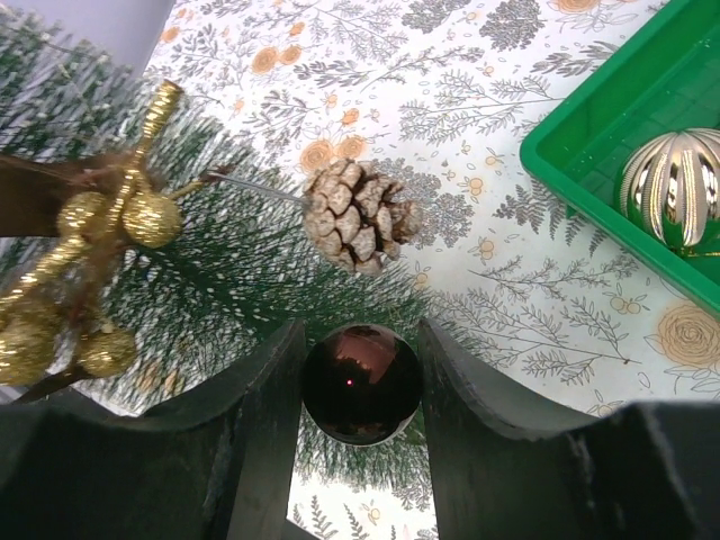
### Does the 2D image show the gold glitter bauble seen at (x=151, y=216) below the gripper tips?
No.

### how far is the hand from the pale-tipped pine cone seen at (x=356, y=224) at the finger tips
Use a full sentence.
The straight-line distance between the gripper tips and the pale-tipped pine cone seen at (x=356, y=224) is 36 mm.

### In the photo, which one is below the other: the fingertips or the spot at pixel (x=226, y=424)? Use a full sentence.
The spot at pixel (x=226, y=424) appears below the fingertips in the photo.

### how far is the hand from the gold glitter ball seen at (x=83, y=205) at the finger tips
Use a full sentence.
The straight-line distance between the gripper tips and the gold glitter ball seen at (x=83, y=205) is 87 mm.

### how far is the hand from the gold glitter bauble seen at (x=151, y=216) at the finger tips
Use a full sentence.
The straight-line distance between the gripper tips and the gold glitter bauble seen at (x=151, y=216) is 76 mm.

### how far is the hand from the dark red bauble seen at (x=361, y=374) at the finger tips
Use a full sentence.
The straight-line distance between the gripper tips and the dark red bauble seen at (x=361, y=374) is 31 mm.

